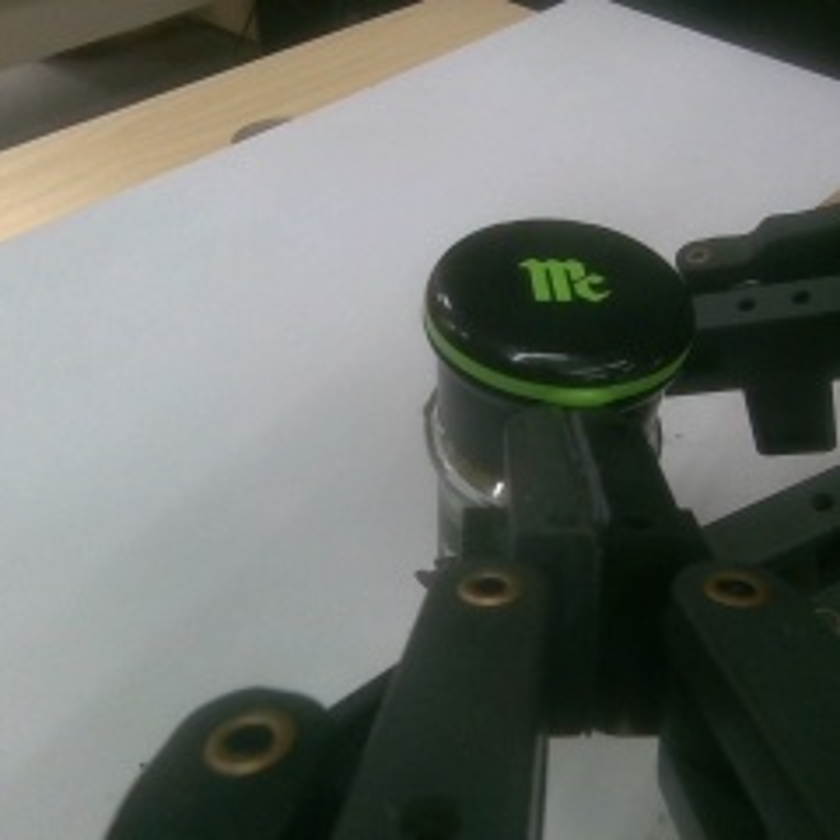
i wonder if the round glossy black lid @ (558,306) is wider than 6 cm Answer: No.
What's the depth of the round glossy black lid @ (558,306) in this frame? Reply in plain English. Answer: It's roughly 9 cm from the lens.
